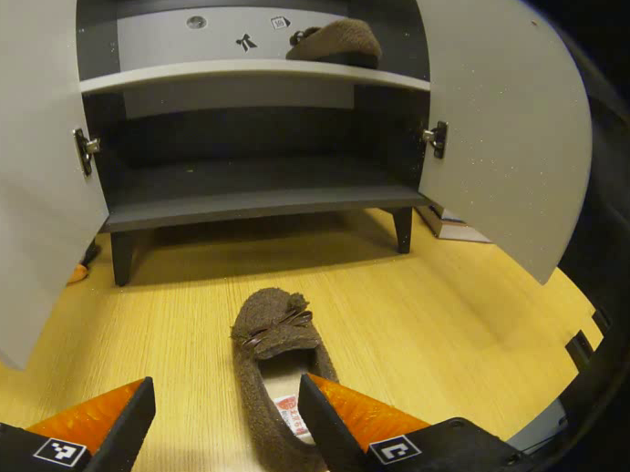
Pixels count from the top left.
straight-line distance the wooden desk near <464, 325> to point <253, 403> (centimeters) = 31.1
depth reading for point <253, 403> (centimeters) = 18.9
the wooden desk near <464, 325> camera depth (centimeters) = 35.7
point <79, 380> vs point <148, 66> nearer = point <79, 380>
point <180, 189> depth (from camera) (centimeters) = 38.8
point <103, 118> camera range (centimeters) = 30.1
